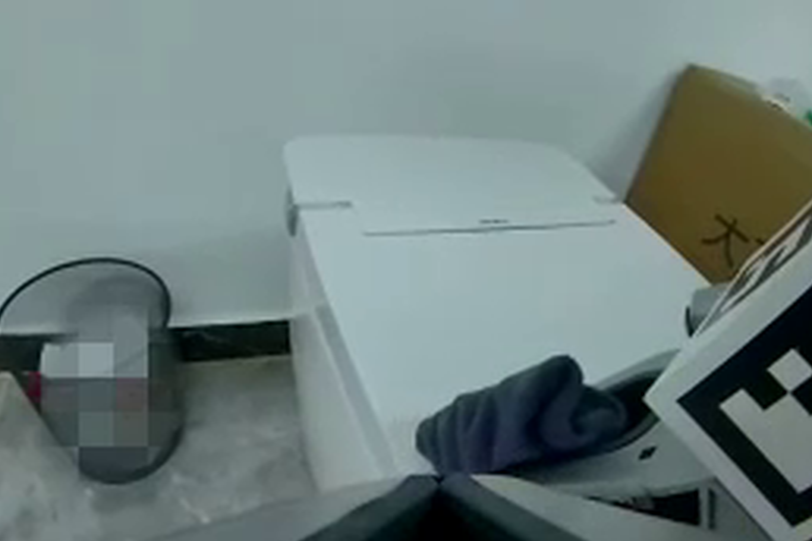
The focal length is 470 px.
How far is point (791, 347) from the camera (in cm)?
9.7
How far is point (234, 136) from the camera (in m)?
0.62
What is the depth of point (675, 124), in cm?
84.3
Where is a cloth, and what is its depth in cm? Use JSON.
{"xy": [524, 419], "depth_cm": 19.9}
